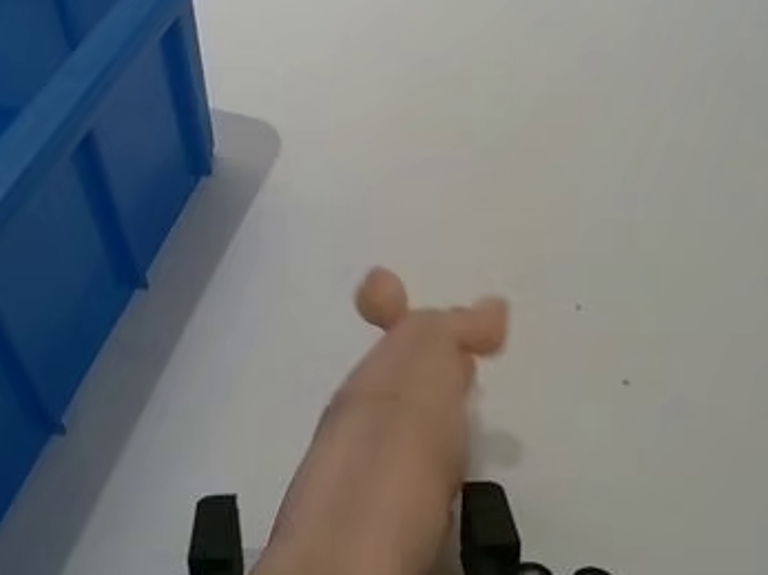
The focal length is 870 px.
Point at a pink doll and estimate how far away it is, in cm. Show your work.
Pixel: (366, 496)
Edge pixels: (291, 482), (453, 527)
Size in the image = sqrt((453 - 291)**2 + (527 - 482)**2) = 168 px
Physical size ~ 2.9 cm
Depth = focal length * physical size / size in the image = 870 * 2.9 / 168 = 15.0 cm
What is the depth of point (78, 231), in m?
0.198
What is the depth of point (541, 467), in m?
0.199
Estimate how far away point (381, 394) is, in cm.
16.0
